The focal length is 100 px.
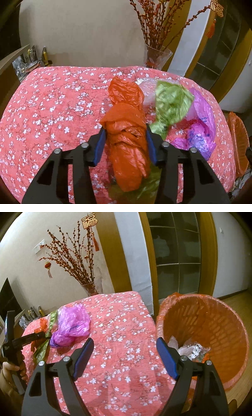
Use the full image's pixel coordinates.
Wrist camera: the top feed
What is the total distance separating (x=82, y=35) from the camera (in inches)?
22.38

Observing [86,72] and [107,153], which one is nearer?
[107,153]

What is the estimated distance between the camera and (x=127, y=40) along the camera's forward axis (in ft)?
2.039

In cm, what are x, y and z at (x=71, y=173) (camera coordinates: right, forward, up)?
(-7.2, 8.7, -9.5)

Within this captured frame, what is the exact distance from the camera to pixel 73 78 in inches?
7.87

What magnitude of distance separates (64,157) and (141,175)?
0.250 ft

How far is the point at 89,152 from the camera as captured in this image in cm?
7.0

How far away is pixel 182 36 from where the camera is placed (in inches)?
20.41

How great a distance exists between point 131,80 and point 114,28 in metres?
0.585

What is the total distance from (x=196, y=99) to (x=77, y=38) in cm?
83.4

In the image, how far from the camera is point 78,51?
67.2 centimetres

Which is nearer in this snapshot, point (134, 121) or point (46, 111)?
point (134, 121)

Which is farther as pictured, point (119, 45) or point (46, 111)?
point (119, 45)

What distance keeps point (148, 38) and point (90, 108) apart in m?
0.365

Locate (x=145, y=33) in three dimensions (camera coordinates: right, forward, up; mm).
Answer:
(85, 326, 286)

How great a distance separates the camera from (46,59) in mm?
639

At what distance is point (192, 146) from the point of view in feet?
0.355

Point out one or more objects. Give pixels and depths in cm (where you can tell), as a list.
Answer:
- clear bag [146,92]
- orange plastic bag [128,133]: 9.9 cm
- glass vase [156,58]
- green plastic bag [171,105]: 13.5 cm
- pink floral cloth [55,102]: 15.2 cm
- purple plastic bag [200,130]: 12.0 cm
